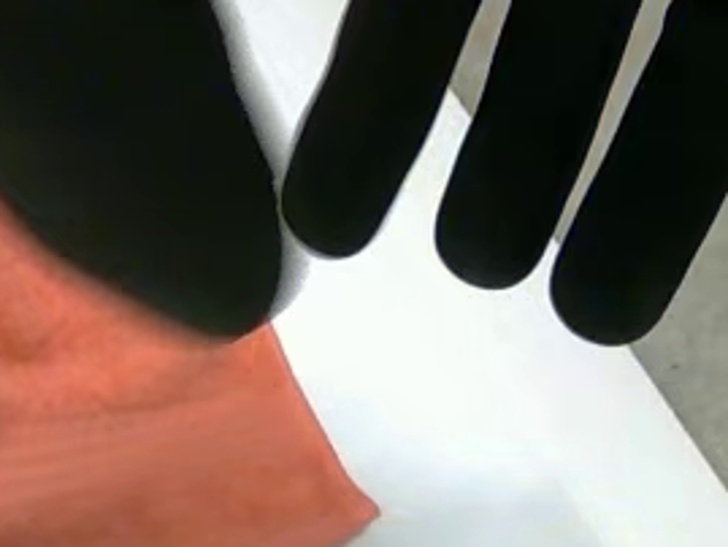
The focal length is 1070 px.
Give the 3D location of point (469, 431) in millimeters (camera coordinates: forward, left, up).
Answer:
(520, -52, -78)

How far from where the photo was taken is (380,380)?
1.625ft

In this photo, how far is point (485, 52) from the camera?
714 millimetres

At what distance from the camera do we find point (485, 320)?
59.2cm

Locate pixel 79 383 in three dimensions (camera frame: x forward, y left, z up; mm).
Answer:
(381, 99, -39)

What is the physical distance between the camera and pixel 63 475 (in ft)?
1.165

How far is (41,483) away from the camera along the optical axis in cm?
34.8

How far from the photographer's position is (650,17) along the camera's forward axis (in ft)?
2.147

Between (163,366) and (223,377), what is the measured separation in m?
0.027

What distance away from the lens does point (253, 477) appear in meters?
0.407

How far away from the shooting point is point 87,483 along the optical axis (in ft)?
1.179

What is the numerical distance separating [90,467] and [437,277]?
0.264 meters

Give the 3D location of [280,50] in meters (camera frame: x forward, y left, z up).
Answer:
(0.606, 0.045, 0.121)

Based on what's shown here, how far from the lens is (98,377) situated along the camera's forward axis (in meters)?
0.387
